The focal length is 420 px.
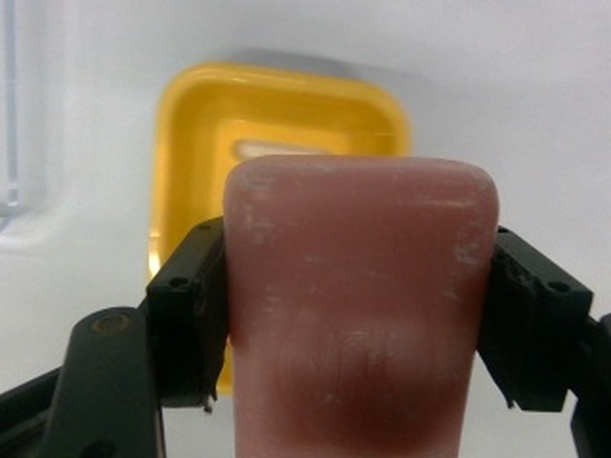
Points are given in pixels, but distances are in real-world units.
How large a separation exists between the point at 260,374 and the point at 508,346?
4.3 centimetres

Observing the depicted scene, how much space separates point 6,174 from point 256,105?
11.9 cm

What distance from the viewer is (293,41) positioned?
6.95 inches

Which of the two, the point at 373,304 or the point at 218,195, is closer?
the point at 373,304

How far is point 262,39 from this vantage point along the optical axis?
176mm

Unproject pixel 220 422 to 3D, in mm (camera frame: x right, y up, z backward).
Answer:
(-45, -102, -217)

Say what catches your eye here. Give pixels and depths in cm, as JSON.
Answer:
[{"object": "yellow soap dish", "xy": [272, 115], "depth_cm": 16.8}]

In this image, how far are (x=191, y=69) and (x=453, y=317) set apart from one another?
12.1 centimetres

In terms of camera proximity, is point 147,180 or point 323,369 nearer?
point 323,369

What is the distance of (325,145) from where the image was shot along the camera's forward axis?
176 millimetres

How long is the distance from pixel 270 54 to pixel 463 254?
0.142 metres

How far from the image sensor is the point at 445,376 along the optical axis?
0.073 meters

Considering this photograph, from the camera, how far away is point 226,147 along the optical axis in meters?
0.173

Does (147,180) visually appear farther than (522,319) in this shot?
Yes

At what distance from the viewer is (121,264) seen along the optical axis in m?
0.196

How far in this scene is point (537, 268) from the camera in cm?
7.1

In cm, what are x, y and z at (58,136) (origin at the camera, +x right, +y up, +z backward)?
(-10.9, 4.1, -18.2)

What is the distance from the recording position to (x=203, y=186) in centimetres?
17.3
